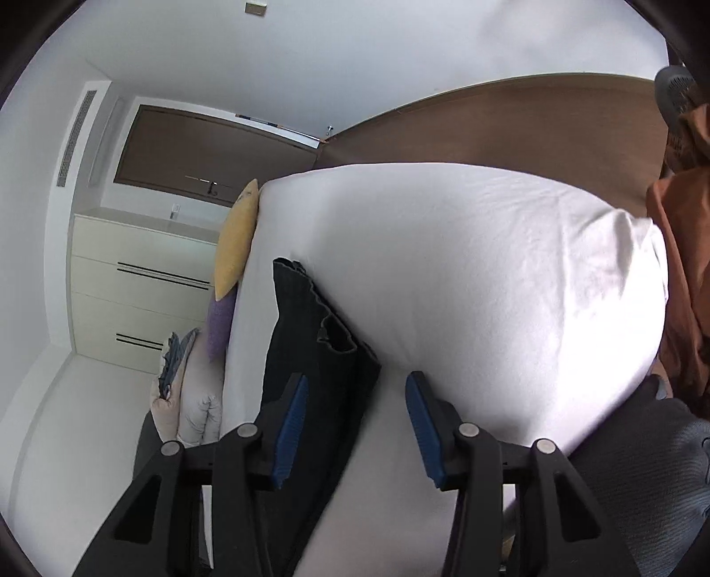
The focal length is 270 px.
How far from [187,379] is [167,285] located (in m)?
1.585

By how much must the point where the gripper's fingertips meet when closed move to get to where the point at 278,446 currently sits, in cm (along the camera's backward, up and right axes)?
(5.2, -0.8, -2.5)

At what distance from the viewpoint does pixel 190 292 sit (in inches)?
89.25

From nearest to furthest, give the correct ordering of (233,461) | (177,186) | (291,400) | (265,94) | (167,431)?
(233,461) → (291,400) → (167,431) → (265,94) → (177,186)

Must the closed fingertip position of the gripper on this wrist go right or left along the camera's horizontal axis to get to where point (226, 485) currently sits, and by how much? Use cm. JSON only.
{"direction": "left", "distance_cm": 3.5}

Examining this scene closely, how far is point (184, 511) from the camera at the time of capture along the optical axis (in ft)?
0.155

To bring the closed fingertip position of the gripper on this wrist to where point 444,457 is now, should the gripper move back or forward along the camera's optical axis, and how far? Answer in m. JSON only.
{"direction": "back", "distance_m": 0.058}

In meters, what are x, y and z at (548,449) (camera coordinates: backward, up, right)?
(-0.066, -0.049, 0.067)

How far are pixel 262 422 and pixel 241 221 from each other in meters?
0.852

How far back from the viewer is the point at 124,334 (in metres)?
2.100

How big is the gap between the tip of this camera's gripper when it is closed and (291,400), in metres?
0.037

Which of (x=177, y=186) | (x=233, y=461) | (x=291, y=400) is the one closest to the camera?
(x=233, y=461)

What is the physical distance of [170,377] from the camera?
107.3 cm

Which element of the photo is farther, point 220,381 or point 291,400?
point 220,381

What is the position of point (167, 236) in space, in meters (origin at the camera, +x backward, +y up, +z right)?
(-2.030, 0.649, -1.725)

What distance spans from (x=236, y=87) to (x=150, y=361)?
2803 millimetres

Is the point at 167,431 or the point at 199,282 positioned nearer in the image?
the point at 167,431

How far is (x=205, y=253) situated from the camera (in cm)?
222.7

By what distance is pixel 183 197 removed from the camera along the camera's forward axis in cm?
231.9

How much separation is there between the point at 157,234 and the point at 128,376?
1559 mm

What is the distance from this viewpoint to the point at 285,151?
2.547 metres

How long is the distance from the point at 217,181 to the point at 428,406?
120.92 inches

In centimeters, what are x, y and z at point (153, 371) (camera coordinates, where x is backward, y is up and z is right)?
(-234.3, -71.5, -220.3)

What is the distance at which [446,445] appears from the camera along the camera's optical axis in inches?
3.00

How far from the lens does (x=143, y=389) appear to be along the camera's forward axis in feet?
6.838

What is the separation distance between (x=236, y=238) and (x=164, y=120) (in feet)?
8.846
